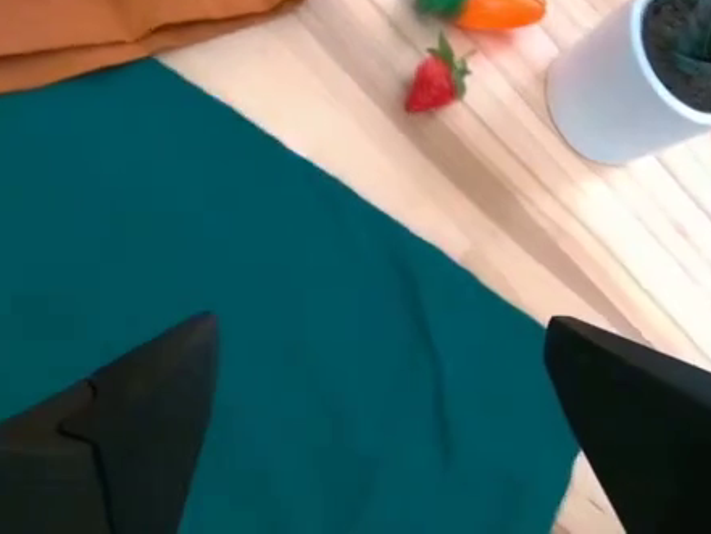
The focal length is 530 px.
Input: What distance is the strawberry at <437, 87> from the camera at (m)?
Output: 0.312 m from the camera.
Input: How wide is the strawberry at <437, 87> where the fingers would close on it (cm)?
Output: I'd say 3.0 cm.
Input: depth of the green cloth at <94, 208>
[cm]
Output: Its depth is about 26.3 cm.
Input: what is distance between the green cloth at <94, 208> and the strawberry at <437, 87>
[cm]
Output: roughly 20.4 cm
